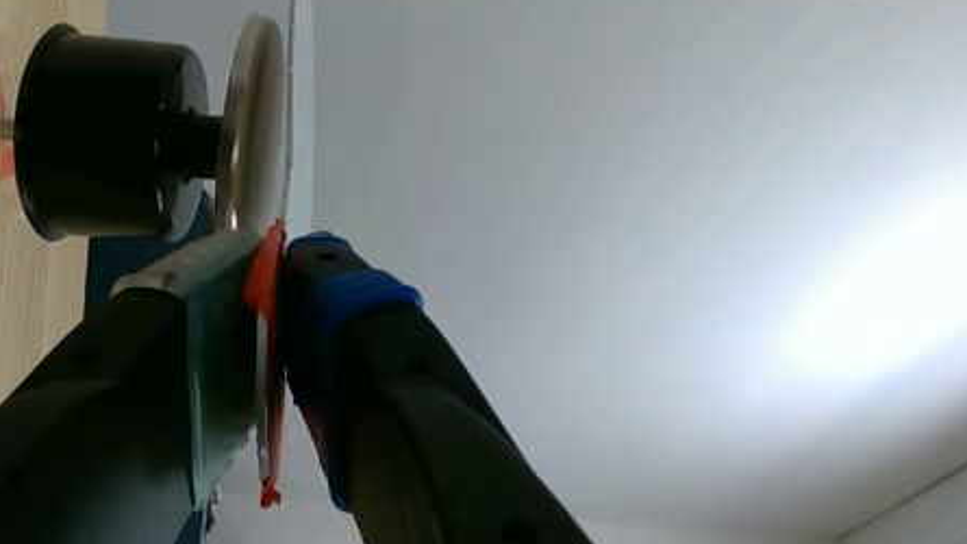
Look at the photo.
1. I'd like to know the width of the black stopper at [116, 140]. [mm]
About 33 millimeters.
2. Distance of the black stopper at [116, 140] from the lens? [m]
Roughly 0.140 meters from the viewpoint.
